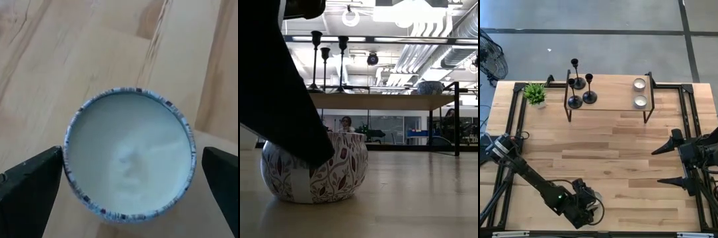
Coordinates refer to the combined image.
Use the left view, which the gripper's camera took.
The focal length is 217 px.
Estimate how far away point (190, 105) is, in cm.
14.7
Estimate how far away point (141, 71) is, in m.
0.153
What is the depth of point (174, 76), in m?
0.154
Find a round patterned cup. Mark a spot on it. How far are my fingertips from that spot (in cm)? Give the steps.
Where the fingertips would meet: pixel (132, 159), depth: about 11.0 cm
Round patterned cup: pixel (127, 153), depth: about 10.5 cm
Forward = object depth - fingertip depth = 10.5 - 11.0 = -0.5 cm
Right of the fingertips: about -0.3 cm
Down from the fingertips: about -0.4 cm
Total distance = sqrt(forward^2 + right^2 + down^2) = sqrt((-0.5)^2 + (-0.3)^2 + (-0.4)^2) = 0.7 cm
